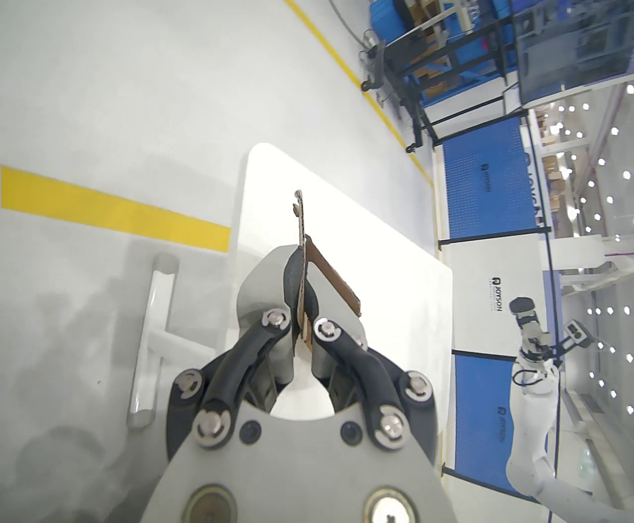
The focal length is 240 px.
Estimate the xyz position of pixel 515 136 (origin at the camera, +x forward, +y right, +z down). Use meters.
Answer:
(2.852, 2.742, -1.668)

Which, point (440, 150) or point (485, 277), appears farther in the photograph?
point (440, 150)

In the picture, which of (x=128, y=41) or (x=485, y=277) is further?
(x=485, y=277)

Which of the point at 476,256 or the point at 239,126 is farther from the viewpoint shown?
the point at 476,256

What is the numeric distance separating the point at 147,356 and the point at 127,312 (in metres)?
0.135

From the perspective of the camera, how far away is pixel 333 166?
58.19 inches

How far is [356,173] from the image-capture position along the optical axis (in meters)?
1.692

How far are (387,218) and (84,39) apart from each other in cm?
198.9

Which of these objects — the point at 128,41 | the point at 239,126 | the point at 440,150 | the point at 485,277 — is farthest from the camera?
the point at 440,150

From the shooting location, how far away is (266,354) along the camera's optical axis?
3.21 inches

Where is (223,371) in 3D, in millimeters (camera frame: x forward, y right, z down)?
(72, -24, 32)

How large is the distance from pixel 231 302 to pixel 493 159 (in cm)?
407.0

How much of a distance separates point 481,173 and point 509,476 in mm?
3564

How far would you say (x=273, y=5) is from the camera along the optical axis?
3.875ft

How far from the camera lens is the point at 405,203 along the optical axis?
2403 mm

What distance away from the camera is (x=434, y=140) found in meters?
3.501

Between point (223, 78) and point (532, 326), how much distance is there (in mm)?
1357

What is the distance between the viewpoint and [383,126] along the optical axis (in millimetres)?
2138

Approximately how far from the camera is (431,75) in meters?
2.366

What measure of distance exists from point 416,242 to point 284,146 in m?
1.969

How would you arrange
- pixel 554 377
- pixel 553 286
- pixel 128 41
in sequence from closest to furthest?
pixel 554 377
pixel 128 41
pixel 553 286

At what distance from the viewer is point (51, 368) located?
0.517m

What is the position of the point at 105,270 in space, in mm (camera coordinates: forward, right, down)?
(620, -533, 13)
